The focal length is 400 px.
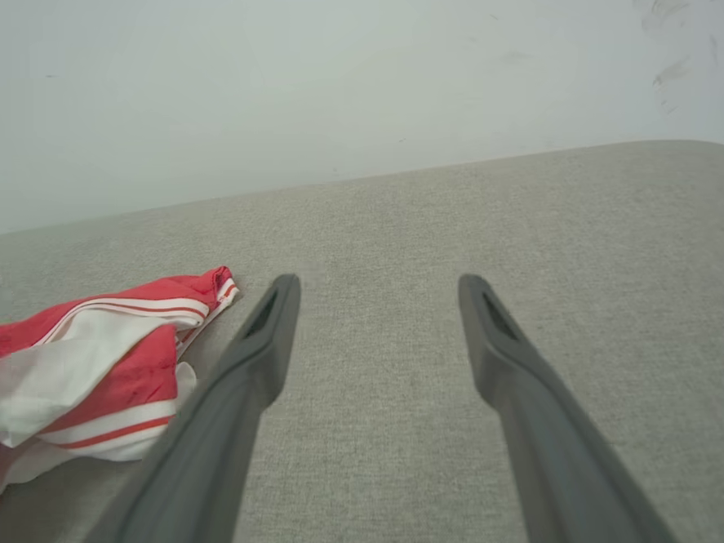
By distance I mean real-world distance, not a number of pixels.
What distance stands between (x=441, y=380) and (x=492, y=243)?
0.411 ft

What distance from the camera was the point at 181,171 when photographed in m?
0.636

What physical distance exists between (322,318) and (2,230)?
2.637 feet

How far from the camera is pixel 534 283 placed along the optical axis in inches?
10.10

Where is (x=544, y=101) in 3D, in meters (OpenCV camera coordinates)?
(0.250, -0.233, 0.531)

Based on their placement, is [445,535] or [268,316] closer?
[268,316]

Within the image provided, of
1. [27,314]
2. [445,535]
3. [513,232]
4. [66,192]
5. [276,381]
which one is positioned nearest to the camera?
[276,381]

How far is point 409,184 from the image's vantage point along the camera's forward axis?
41.1 cm

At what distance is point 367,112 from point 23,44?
1.602 ft

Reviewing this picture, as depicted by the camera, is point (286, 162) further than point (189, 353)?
Yes

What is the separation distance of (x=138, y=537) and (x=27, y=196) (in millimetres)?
857

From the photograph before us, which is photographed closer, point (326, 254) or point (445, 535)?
point (445, 535)

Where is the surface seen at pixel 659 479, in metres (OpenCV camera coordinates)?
(0.125, 0.088, 0.160)

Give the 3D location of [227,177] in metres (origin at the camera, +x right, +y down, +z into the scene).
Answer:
(-0.213, -0.149, 0.637)

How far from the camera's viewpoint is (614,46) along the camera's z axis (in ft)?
1.585

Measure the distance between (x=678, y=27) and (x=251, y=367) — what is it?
65.3 centimetres

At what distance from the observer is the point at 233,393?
7.4cm

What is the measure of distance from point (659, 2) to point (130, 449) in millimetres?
679

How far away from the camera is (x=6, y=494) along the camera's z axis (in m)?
0.215

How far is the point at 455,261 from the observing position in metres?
0.286

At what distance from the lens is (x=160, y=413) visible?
19.9 centimetres

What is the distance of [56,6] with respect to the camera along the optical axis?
0.507 meters

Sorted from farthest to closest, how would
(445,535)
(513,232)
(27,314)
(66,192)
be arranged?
(66,192) → (27,314) → (513,232) → (445,535)
